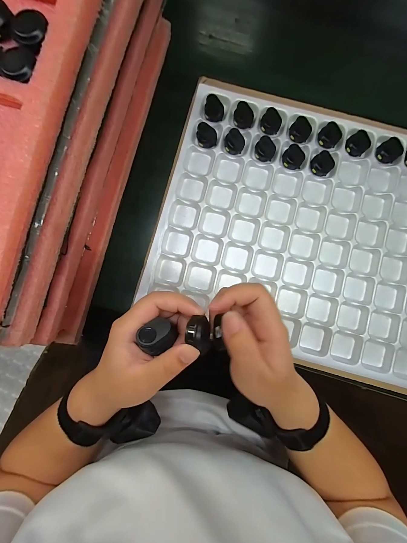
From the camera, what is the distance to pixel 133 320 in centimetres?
18.7

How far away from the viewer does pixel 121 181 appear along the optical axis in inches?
13.02

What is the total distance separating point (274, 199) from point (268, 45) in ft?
7.229

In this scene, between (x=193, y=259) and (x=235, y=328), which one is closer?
(x=235, y=328)

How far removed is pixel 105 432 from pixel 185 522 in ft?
0.377

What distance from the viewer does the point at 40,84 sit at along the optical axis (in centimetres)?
17.5

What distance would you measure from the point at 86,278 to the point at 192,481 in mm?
261

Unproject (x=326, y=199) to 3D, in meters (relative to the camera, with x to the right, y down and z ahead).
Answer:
(0.184, -0.108, 0.339)

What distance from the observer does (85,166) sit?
0.229 meters

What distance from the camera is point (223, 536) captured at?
0.563 ft

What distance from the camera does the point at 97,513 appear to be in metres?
0.184

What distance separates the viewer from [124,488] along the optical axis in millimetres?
202

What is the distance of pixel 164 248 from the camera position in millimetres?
337

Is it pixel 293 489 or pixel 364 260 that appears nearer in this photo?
pixel 293 489

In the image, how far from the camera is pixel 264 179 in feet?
1.138

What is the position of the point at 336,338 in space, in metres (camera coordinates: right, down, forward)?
(0.188, 0.095, 0.322)

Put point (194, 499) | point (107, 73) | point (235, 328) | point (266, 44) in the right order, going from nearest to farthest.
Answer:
1. point (235, 328)
2. point (194, 499)
3. point (107, 73)
4. point (266, 44)

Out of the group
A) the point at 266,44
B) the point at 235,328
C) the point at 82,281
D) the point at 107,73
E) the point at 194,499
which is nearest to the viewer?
the point at 235,328

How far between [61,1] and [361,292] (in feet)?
1.477

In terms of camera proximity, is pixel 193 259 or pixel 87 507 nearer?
pixel 87 507

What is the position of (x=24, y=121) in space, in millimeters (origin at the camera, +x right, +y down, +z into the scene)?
(-138, -116, 175)

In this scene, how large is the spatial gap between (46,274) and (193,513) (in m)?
0.244

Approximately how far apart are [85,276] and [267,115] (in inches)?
13.84
